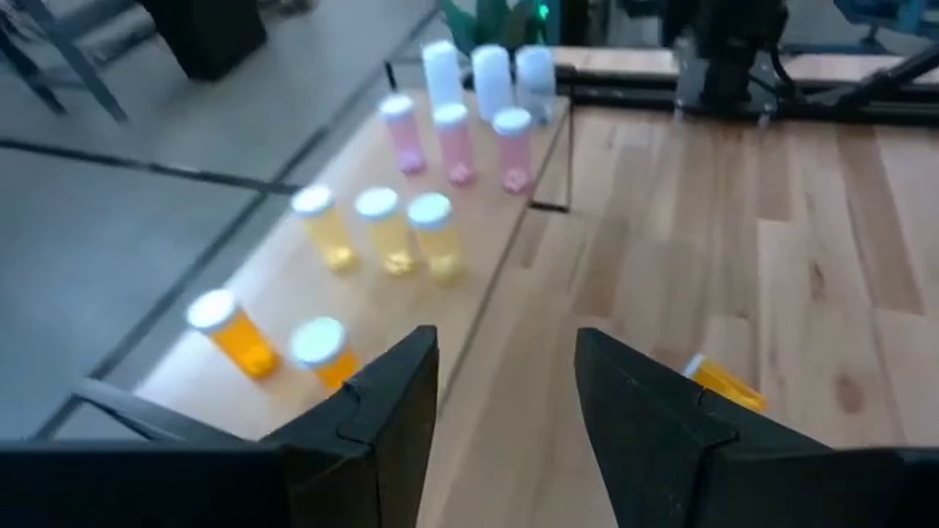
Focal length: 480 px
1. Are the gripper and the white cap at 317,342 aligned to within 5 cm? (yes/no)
No
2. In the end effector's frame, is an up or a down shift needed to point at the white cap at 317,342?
Down
